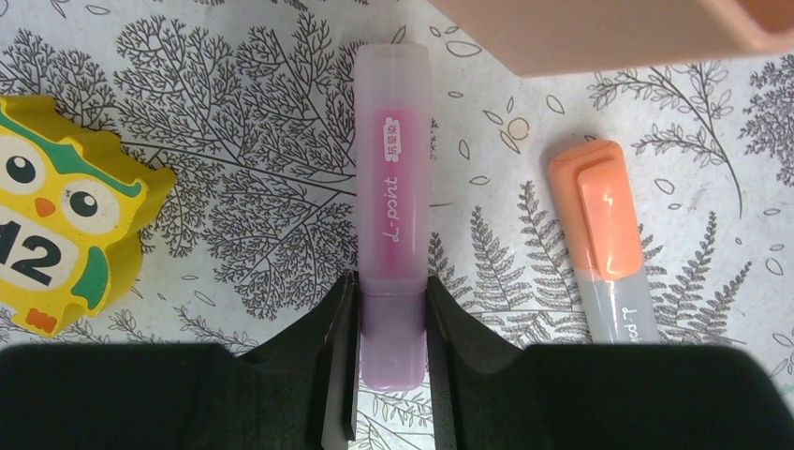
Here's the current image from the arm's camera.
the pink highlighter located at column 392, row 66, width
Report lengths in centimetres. 2.2
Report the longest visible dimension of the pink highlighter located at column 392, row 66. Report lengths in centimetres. 11.3
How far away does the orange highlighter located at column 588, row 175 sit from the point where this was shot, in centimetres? 12.5
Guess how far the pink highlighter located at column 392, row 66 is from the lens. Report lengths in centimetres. 11.5
